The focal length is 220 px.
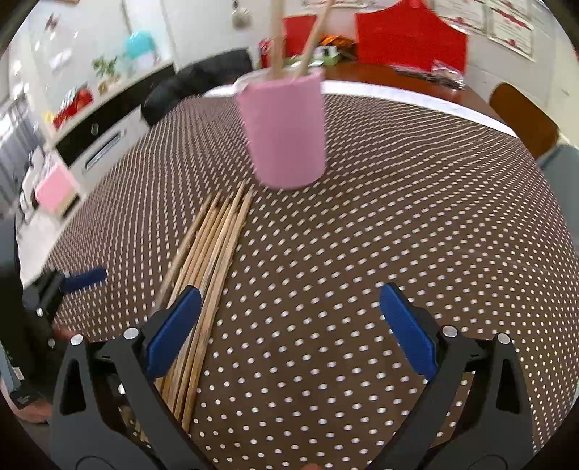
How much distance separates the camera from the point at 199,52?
0.921m

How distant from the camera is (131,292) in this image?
173mm

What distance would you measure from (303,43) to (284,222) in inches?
33.13

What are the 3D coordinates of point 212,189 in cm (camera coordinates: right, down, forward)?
(-9.2, -3.9, 24.9)

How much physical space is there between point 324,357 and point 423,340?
8.2 cm

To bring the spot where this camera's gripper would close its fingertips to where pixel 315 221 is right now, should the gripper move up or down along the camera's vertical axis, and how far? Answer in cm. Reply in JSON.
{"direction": "up", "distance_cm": 3.8}

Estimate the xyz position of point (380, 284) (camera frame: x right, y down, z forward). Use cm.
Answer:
(6.8, 4.6, 15.4)

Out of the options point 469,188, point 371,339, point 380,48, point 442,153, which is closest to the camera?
point 371,339

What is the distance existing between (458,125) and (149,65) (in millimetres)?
1553

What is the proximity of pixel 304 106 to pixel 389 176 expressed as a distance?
12.1 centimetres

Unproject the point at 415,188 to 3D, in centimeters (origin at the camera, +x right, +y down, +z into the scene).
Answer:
(13.2, -3.6, 20.8)

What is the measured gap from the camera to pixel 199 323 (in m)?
0.149

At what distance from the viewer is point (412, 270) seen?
15.6 cm

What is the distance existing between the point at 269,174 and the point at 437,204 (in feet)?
0.573

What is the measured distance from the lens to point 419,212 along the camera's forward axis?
0.188 meters

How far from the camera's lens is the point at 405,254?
167mm

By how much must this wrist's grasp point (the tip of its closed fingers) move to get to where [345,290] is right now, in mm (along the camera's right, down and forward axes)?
(39, 13, 27)

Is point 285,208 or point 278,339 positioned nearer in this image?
point 278,339

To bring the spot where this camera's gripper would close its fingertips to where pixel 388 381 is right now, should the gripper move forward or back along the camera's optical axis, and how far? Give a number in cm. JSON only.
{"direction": "back", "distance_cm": 2.1}

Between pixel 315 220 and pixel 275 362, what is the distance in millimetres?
124

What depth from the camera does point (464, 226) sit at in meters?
0.170

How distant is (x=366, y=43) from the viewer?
0.558 meters

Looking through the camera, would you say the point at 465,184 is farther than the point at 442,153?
No

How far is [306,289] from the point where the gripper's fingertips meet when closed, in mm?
37

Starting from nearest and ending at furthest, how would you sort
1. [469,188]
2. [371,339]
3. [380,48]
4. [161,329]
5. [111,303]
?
[161,329] < [371,339] < [111,303] < [469,188] < [380,48]

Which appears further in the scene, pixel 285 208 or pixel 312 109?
pixel 285 208

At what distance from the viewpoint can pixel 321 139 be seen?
0.205 meters
